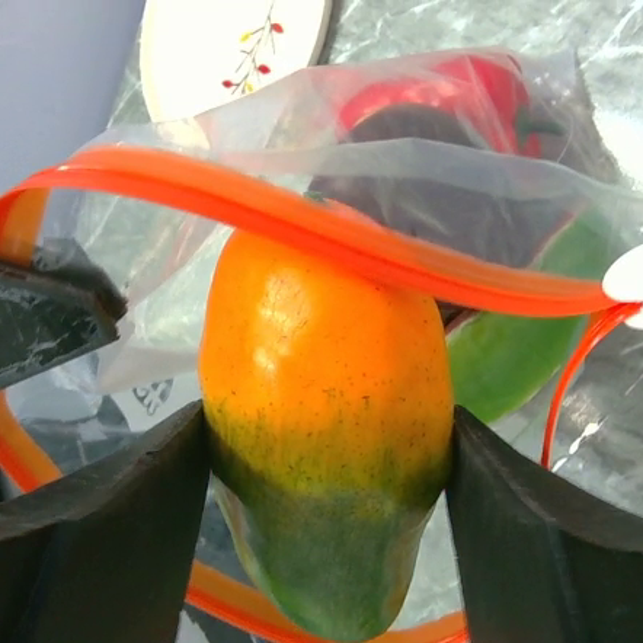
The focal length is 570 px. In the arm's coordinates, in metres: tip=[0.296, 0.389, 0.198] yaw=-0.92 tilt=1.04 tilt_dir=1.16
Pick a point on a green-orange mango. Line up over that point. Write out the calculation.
Green-orange mango: pixel (323, 422)
Spot straight below the gripper: (325, 417)
Offset right in the picture ≈ 0.024 m
Offset up in the picture ≈ 0.004 m
Picture right, in the arm's axes = (cos(yaw), sin(yaw)) = (cos(-0.92), sin(-0.92)) = (0.606, -0.796)
Picture up, in the arm's axes = (-sin(yaw), cos(yaw)) = (0.796, 0.606)
Move = offset right × picture right + offset up × picture up = 0.024 × (0.606, -0.796) + 0.004 × (0.796, 0.606) = (0.018, -0.017) m
Target = tip + move = (0.296, 0.389) + (0.018, -0.017) = (0.314, 0.372) m
Length of the move = √(0.018² + (-0.017)²) = 0.025 m
Lined up to begin with (within 0.02 m)? 0.025 ≥ 0.02, so no
